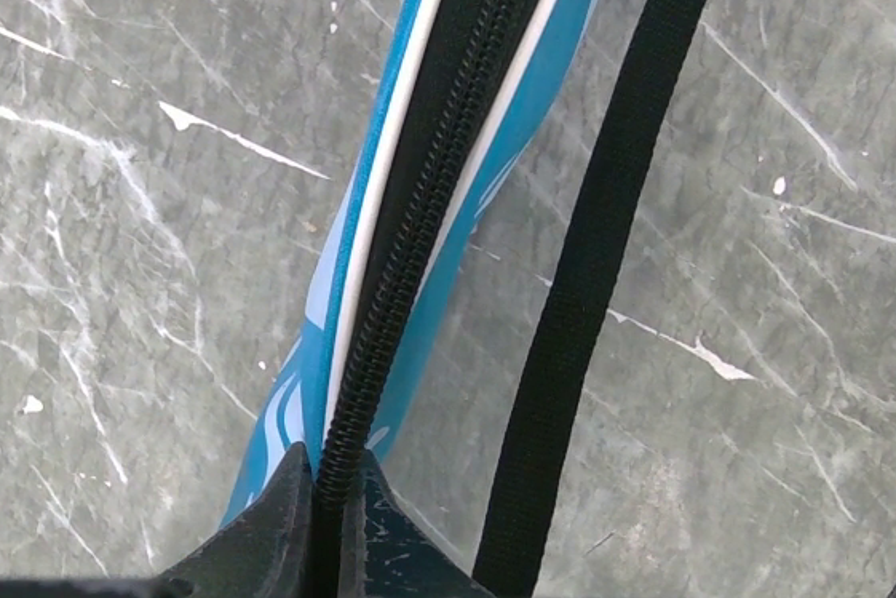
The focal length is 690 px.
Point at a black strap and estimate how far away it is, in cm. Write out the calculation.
Location: (523, 498)
Endpoints: (554, 279), (611, 296)
Size in the image = sqrt((611 - 554)^2 + (296 - 279)^2) = 59 px
Actual size: about 2.8 cm
Distance = focal length * actual size / size in the image = 690 * 2.8 / 59 = 32.7 cm
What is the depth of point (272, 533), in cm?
9.4
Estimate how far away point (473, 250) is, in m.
0.342
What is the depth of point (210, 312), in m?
0.365
